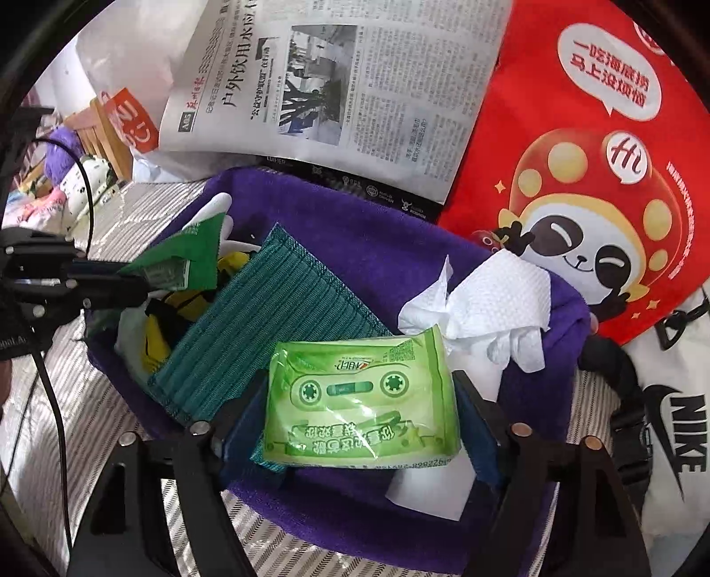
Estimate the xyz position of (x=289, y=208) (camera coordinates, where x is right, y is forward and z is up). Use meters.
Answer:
(-0.060, 0.216, 0.079)

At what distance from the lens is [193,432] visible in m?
0.07

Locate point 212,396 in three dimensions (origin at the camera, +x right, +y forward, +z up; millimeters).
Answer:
(-75, 117, -47)

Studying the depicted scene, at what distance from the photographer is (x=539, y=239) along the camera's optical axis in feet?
0.55

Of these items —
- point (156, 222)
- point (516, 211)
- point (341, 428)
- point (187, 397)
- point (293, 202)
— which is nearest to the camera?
point (341, 428)

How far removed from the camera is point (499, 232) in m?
0.18

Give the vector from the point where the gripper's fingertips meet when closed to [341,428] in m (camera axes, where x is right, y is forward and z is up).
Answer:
(-0.008, -0.041, -0.008)

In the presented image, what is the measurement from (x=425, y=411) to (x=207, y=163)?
0.33m

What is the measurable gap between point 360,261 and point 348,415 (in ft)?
0.46

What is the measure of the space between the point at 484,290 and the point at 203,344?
15.5 cm

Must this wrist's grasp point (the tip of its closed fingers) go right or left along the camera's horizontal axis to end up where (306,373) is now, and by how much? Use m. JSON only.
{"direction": "left", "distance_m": 0.022}

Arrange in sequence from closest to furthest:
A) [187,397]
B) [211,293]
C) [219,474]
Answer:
[219,474], [187,397], [211,293]

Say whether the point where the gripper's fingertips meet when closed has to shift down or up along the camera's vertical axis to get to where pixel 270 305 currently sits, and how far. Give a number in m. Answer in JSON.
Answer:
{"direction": "up", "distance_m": 0.035}

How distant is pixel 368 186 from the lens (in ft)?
0.78

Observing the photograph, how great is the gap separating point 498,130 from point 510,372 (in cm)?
16.8

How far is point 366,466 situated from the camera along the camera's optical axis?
0.271 feet

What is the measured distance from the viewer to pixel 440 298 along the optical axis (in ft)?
0.56

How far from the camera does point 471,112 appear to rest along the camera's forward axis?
5.29 inches

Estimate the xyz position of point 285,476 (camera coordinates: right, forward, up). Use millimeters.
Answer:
(-44, 129, -100)

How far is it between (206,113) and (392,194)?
191 millimetres

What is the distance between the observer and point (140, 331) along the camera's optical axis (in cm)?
13.4

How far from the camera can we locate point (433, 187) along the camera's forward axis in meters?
0.19

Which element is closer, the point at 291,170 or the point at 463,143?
the point at 463,143

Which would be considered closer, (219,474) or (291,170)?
(219,474)

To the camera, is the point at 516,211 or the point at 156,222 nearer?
the point at 516,211

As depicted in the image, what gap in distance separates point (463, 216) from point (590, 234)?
10.2 cm

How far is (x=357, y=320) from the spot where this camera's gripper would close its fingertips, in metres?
0.03
